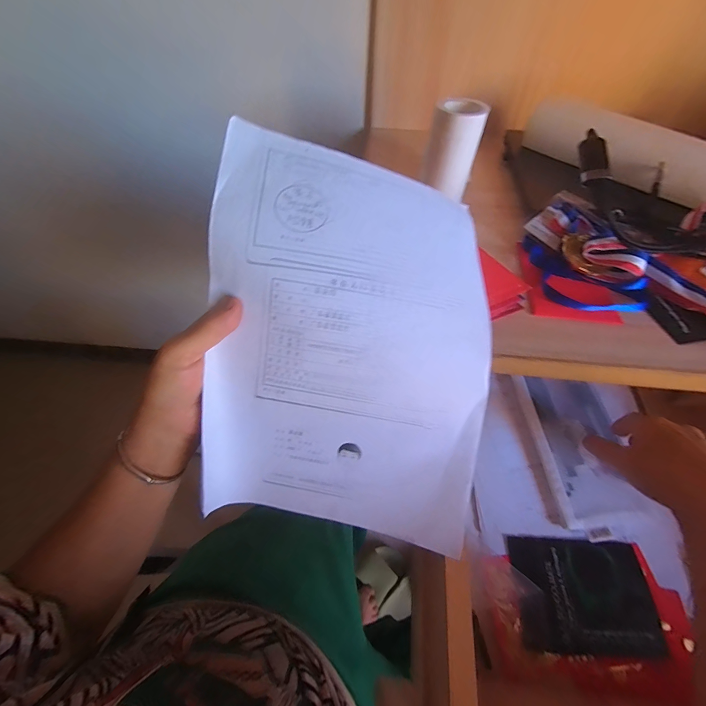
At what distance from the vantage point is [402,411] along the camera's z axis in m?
0.245

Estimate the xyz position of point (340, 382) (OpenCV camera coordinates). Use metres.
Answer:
(-0.010, 0.022, 0.245)

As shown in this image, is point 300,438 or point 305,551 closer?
point 300,438

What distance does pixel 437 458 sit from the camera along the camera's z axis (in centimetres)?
24.6

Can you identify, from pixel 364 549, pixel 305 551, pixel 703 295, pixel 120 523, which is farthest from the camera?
pixel 364 549

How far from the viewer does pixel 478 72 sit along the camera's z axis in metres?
0.487

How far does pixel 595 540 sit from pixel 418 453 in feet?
0.794

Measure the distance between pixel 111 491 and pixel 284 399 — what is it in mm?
152

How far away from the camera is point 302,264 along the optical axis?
0.777 feet

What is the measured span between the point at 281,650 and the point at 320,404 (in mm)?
287

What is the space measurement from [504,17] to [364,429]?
0.573 m

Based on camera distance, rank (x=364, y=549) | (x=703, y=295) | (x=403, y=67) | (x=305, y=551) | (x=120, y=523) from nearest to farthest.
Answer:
(x=120, y=523) < (x=703, y=295) < (x=305, y=551) < (x=403, y=67) < (x=364, y=549)

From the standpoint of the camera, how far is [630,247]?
0.324 m

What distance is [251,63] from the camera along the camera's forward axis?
1.576 feet

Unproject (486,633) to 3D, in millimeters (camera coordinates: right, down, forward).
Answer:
(123, 259, 303)

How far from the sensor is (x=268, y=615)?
38.4 centimetres

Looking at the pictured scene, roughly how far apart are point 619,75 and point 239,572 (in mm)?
902

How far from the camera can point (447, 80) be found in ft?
1.654

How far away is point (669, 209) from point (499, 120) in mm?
302

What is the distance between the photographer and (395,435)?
0.817ft

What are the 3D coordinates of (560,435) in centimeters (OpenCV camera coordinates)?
(24.6, 9.8, 38.9)

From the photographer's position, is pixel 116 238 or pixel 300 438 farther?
pixel 116 238

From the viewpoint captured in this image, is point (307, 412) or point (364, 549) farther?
point (364, 549)
